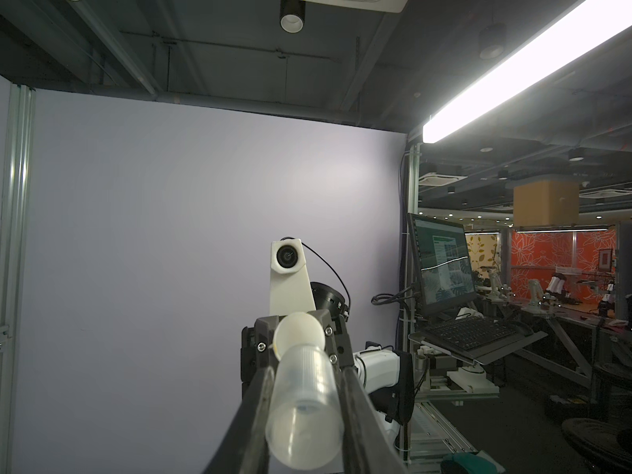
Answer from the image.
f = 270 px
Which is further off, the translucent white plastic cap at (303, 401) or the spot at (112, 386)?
The spot at (112, 386) sits farther back.

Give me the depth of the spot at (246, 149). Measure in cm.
It's roughly 72.2 centimeters from the lens.

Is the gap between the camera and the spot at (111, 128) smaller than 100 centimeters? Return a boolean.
True

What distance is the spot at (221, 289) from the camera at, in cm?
71.0 centimeters, roughly.

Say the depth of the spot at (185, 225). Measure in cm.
It's roughly 69.7 centimeters from the lens.

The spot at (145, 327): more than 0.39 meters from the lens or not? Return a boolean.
True

